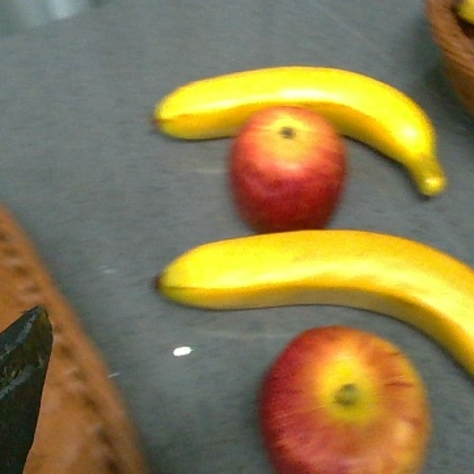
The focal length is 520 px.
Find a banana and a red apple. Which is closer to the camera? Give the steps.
Banana: pixel (365, 109), depth: about 32.7 cm
Red apple: pixel (346, 426), depth: about 19.0 cm
Depths: 19.0 < 32.7
Closer to the camera: red apple
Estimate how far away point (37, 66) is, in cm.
45.0
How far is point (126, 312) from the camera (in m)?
0.285
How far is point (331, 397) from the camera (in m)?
0.196
